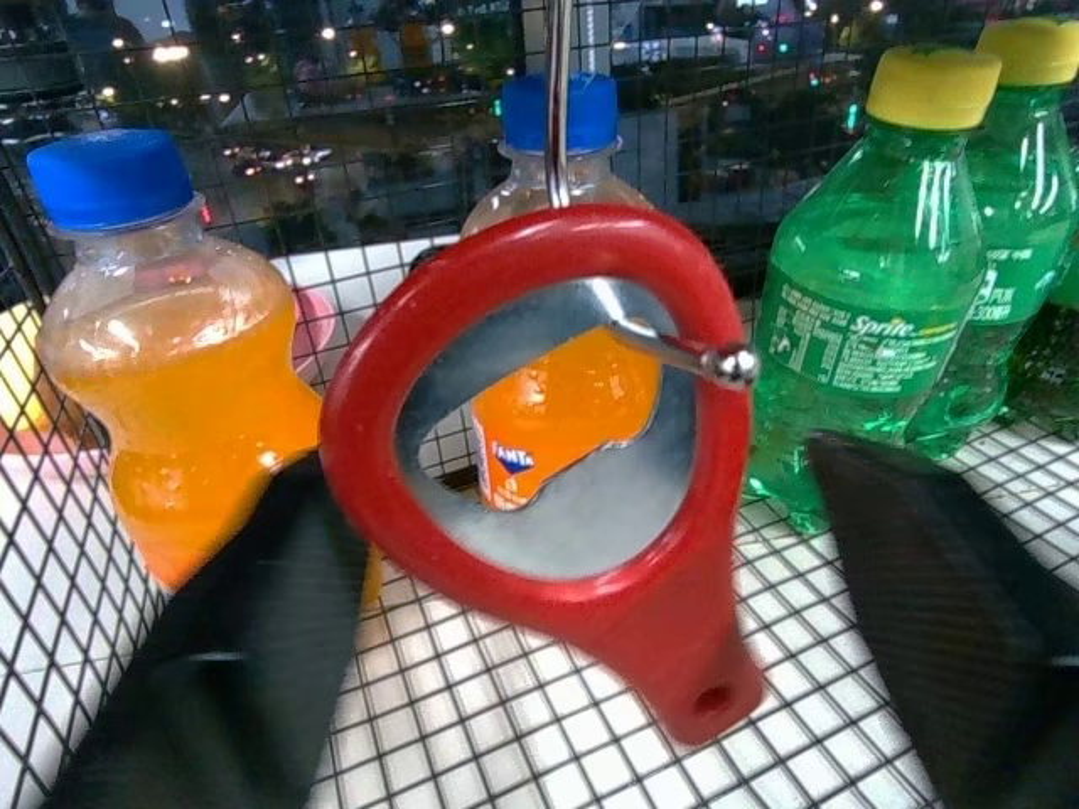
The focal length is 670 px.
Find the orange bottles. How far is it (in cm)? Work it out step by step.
Location: (167, 369)
Endpoints: (62, 390), (282, 279)
Size in pixels = sqrt((282 - 62)^2 + (390 - 279)^2) = 246 px
True size: about 5.8 cm
Depth = focal length * true size / size in pixels = 670 * 5.8 / 246 = 15.8 cm
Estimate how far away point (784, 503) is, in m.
0.260
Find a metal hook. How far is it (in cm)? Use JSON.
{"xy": [676, 344], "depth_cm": 7.3}
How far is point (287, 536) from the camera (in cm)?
7.0
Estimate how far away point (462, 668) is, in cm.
22.0
